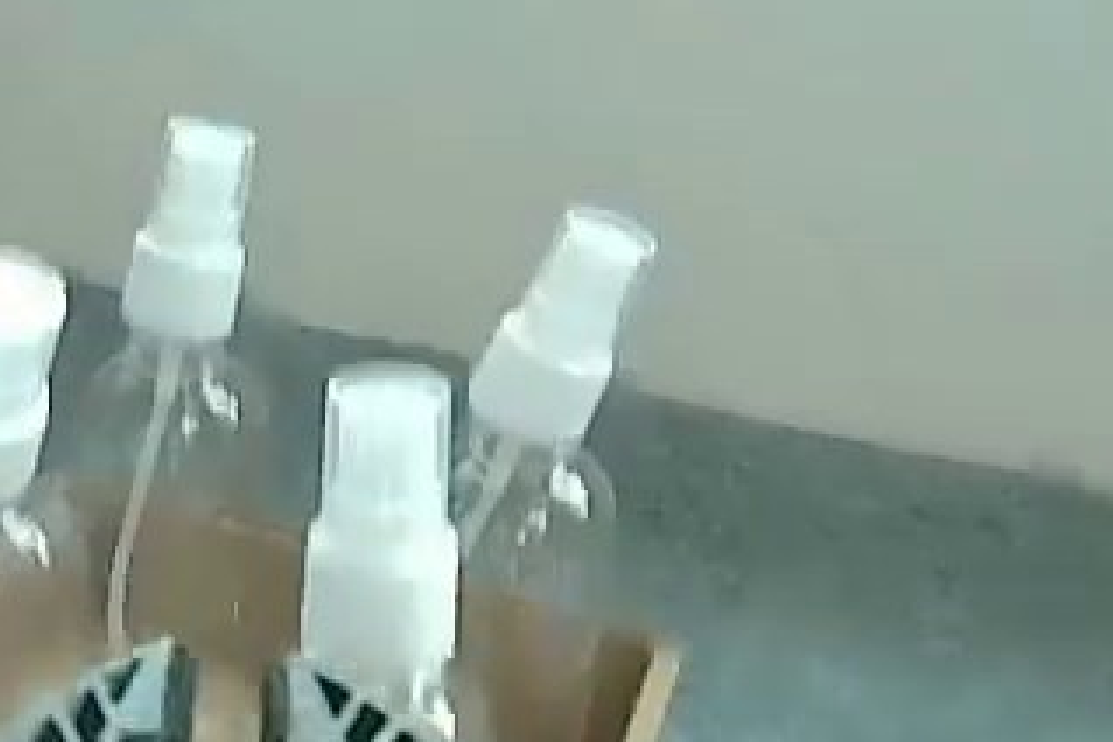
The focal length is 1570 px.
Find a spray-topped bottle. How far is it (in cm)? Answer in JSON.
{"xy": [166, 439], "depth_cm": 31.8}
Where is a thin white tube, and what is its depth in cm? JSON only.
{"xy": [166, 369], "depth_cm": 31.2}
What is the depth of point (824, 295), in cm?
48.0
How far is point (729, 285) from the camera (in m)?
0.487
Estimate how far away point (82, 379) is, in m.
0.495
